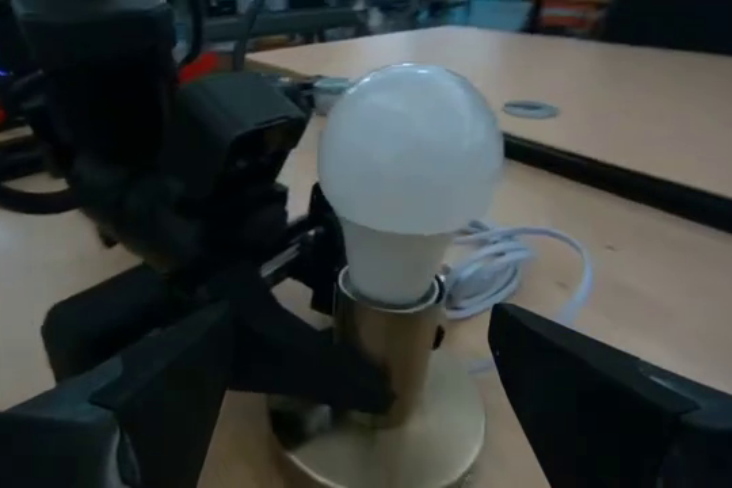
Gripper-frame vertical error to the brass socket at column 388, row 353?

1.7 inches down

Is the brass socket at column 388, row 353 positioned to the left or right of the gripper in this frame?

right

